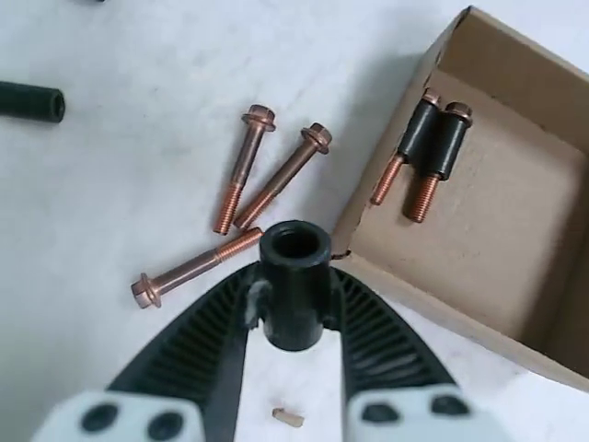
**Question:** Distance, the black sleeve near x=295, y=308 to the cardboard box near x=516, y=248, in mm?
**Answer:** Approx. 203 mm

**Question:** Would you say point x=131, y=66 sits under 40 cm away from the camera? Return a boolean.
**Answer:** True

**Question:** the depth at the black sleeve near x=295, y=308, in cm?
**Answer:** Approx. 11.9 cm

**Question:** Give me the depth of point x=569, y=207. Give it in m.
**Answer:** Approx. 0.275 m

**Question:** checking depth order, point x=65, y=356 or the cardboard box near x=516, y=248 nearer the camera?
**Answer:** Point x=65, y=356

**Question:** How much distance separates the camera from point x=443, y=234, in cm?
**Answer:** Approx. 26.0 cm

